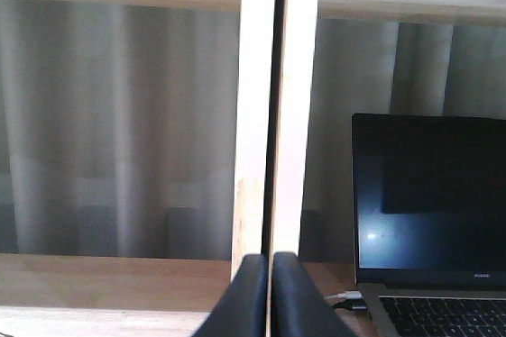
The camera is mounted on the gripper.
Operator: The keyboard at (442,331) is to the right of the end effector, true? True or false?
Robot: True.
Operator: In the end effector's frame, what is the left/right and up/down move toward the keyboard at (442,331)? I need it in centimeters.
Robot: Shift 17.9 cm to the right and 23.8 cm down.
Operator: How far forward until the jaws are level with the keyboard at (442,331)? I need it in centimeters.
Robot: 24.9 cm ahead.
